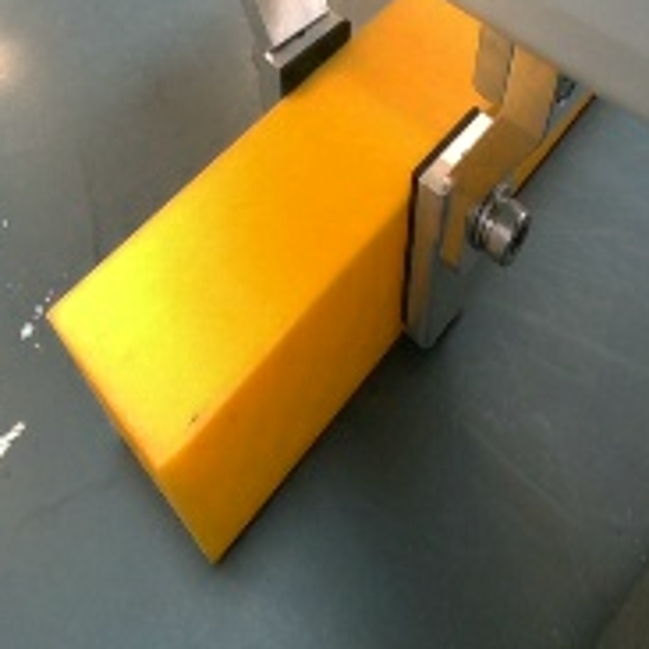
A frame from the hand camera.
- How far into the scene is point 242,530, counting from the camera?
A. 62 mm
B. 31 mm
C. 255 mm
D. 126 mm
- D. 126 mm
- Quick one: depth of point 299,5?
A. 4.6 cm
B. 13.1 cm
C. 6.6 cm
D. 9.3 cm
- B. 13.1 cm
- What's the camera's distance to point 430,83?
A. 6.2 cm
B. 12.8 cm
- B. 12.8 cm
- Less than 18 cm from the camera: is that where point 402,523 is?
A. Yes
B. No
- A. Yes
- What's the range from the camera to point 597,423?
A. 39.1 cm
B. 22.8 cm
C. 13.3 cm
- C. 13.3 cm
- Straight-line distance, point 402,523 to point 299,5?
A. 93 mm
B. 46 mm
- A. 93 mm
